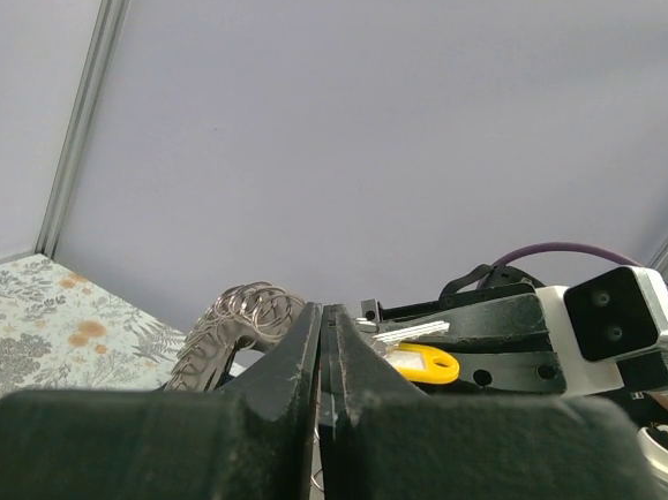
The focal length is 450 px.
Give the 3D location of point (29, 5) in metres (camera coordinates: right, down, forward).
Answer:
(-0.453, -0.364, 0.663)

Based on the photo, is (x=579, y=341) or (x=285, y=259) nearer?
(x=579, y=341)

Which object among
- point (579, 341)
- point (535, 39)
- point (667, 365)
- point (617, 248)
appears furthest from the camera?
point (617, 248)

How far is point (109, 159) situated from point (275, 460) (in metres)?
0.953

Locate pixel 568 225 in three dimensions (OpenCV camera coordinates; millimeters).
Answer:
(384, -41, 736)

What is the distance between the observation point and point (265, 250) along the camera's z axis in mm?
850

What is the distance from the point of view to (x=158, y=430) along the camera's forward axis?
0.032 meters

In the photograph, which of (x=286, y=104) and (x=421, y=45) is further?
(x=286, y=104)

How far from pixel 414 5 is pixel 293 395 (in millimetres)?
767

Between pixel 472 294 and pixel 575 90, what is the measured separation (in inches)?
23.58

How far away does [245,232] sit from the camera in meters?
0.850

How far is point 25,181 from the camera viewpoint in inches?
31.97

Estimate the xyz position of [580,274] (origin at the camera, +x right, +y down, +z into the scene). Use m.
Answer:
(0.414, 0.042, 0.750)

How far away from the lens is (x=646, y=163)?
69.3 cm

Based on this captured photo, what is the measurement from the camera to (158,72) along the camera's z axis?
813mm

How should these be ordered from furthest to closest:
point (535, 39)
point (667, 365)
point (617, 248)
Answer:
point (617, 248) → point (535, 39) → point (667, 365)

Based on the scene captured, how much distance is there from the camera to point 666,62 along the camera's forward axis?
659mm

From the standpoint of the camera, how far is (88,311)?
0.799 m

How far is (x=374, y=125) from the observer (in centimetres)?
76.0

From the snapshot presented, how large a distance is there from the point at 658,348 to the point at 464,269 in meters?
0.599

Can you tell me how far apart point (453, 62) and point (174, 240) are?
0.600 meters

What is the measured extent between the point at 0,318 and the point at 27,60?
0.409m

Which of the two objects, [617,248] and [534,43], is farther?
[617,248]
